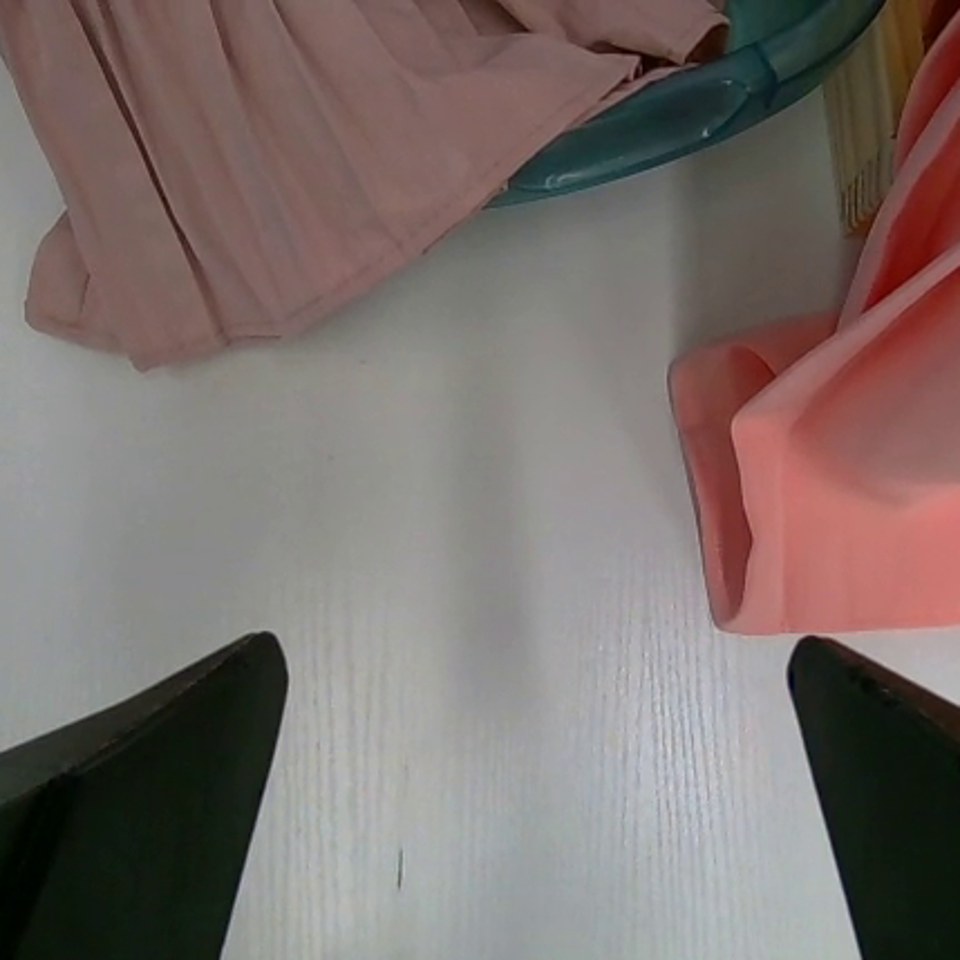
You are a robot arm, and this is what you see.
Measure the sideways offset of the teal bin at column 732, row 90 from the jaws.
Right: 5.6 cm
How far forward must the end effector still travel before its fingertips come level with the teal bin at column 732, row 90?
Approx. 20.5 cm
